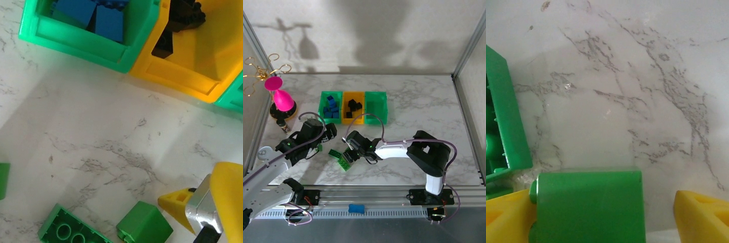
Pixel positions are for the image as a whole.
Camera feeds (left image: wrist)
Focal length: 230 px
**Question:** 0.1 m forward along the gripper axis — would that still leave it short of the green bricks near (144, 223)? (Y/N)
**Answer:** N

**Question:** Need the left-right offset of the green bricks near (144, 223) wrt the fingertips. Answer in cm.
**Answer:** Roughly 4.8 cm to the right for the green bricks near (144, 223).

